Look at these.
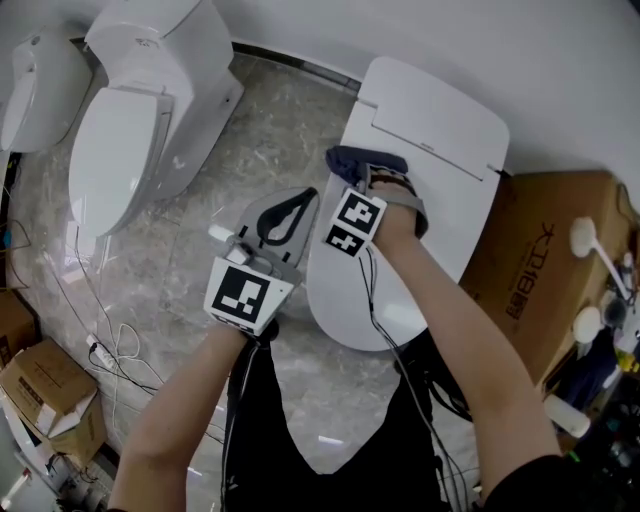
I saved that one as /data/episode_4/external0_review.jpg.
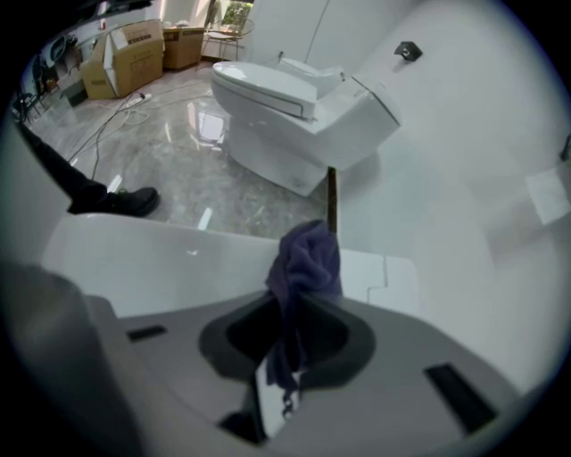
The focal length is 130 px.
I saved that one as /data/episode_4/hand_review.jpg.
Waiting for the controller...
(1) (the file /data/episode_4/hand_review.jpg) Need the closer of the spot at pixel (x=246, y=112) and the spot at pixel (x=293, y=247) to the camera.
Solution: spot at pixel (x=293, y=247)
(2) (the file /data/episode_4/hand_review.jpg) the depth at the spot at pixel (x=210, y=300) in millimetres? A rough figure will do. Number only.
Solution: 92
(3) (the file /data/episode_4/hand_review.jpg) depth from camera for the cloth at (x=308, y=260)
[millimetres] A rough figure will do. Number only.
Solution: 108
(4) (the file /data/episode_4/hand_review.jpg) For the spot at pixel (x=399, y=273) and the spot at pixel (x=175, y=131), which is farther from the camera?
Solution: spot at pixel (x=175, y=131)
